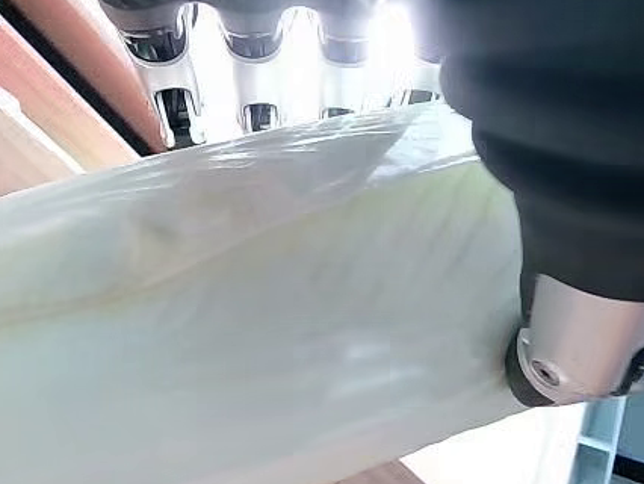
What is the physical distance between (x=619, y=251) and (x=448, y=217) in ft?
0.162

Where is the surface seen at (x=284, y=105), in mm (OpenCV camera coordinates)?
(-13, -46, 163)

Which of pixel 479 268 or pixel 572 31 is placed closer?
pixel 572 31

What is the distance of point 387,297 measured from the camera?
0.375 feet

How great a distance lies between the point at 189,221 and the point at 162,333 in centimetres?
2.6

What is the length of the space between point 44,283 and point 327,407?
6.8 centimetres

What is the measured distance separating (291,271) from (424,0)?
65 mm

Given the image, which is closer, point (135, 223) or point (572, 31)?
point (572, 31)

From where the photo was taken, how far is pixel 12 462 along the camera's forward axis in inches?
3.72

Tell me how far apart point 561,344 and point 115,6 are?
0.108m

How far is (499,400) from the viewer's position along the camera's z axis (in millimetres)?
119

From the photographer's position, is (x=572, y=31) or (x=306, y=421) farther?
(x=306, y=421)

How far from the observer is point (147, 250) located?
0.334 ft

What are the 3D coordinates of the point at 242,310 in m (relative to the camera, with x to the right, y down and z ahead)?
(-0.018, 0.016, 0.107)

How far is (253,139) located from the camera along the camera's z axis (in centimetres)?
12.3

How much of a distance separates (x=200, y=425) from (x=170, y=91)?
0.090 m

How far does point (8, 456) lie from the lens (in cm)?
9.4

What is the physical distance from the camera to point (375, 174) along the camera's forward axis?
0.355 ft

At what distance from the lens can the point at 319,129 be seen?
4.81 inches

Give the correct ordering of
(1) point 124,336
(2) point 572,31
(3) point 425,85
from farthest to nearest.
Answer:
1. (3) point 425,85
2. (1) point 124,336
3. (2) point 572,31

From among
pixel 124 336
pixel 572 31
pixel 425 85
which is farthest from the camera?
pixel 425 85

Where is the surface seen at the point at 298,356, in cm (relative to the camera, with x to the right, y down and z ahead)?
(-0.6, 2.7, 11.0)

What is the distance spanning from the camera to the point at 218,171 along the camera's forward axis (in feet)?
0.373
